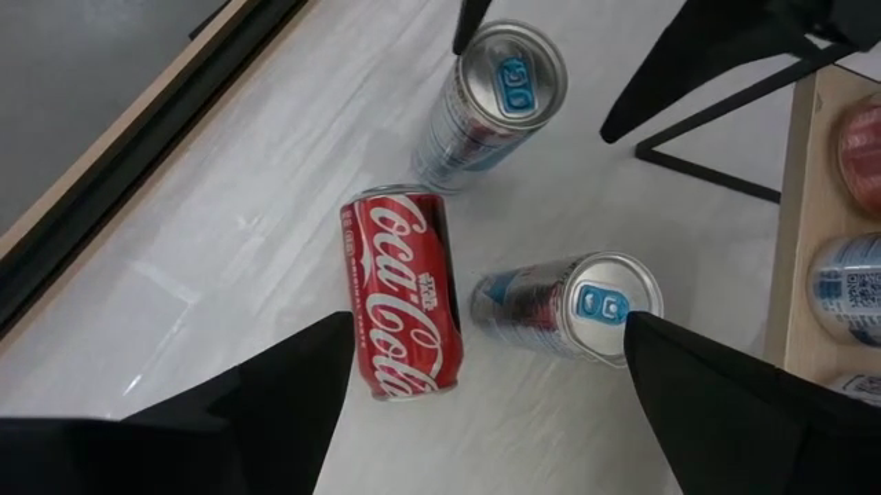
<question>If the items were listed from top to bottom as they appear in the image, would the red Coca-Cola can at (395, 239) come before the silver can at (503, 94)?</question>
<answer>no</answer>
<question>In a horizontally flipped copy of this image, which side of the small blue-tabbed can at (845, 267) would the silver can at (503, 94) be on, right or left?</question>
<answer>right</answer>
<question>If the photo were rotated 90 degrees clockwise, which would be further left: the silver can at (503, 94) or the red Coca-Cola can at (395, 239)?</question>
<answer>the red Coca-Cola can</answer>
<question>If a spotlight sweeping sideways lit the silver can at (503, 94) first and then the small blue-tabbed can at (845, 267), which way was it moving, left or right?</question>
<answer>right</answer>
